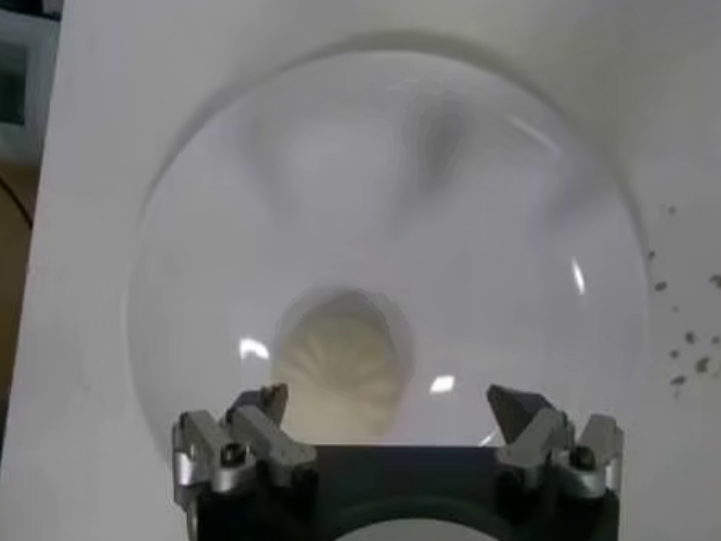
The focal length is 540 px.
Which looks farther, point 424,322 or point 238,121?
point 424,322

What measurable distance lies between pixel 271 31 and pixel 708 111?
0.923 feet

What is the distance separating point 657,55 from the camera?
0.334 meters

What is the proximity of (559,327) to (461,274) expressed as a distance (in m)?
0.071

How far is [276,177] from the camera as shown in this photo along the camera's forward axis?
0.322 meters

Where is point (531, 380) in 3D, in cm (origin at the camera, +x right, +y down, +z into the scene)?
(11.0, 7.0, 33.9)

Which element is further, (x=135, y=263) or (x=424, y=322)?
(x=424, y=322)

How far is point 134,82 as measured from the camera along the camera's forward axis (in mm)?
332

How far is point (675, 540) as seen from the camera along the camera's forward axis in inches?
13.82

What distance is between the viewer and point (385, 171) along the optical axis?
328 mm

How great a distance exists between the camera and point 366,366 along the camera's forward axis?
29.9 cm

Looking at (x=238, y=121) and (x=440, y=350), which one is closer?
(x=238, y=121)

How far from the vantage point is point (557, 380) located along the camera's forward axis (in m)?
0.338

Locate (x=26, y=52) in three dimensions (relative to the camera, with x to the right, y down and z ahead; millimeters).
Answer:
(-517, -337, 826)

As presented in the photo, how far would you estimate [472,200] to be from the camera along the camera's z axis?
331 mm

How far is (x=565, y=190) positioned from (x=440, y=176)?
76mm

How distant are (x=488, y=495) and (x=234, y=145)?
0.241 m

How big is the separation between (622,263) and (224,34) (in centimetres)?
28.2

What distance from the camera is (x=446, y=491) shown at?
0.467 ft

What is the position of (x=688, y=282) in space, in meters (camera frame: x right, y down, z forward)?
(0.213, 0.008, 0.342)

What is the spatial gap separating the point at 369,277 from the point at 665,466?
0.234 metres
